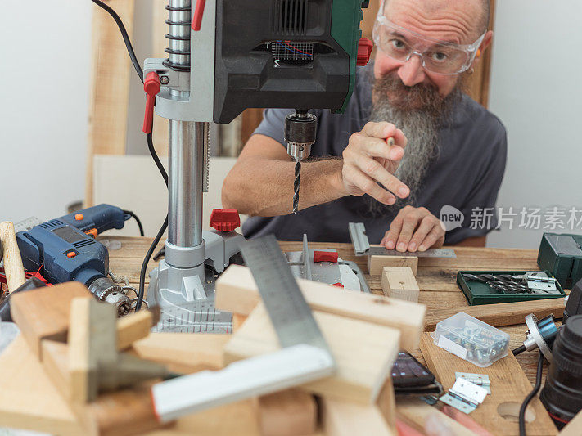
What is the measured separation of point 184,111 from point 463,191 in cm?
132

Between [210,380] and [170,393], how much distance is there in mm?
37

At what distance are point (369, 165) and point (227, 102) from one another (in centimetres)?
33

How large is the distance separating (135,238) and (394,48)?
0.91 m

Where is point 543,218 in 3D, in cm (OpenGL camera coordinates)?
(121, 0, -282)

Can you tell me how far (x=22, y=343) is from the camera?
640 millimetres

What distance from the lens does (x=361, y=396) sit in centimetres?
56

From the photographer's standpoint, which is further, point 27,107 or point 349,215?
point 27,107

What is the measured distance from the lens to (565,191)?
110 inches

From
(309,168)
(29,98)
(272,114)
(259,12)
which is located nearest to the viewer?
(259,12)

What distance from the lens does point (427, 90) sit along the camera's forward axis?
5.96 ft

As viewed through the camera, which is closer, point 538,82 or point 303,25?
point 303,25

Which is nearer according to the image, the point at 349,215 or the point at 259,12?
the point at 259,12

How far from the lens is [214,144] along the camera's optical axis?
2.55 metres

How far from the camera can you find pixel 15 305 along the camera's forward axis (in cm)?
63

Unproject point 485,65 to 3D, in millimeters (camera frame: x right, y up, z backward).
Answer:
(825, 648, -2516)

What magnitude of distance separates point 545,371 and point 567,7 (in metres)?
2.10

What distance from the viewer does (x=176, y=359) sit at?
640 millimetres

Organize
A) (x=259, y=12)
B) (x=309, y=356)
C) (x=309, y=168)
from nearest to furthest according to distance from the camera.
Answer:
(x=309, y=356) < (x=259, y=12) < (x=309, y=168)

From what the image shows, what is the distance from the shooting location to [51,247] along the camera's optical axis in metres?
1.09

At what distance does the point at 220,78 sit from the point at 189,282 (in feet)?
1.17

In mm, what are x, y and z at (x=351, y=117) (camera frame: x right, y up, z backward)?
(194, 323, -1900)

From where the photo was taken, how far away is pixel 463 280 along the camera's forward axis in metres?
1.21
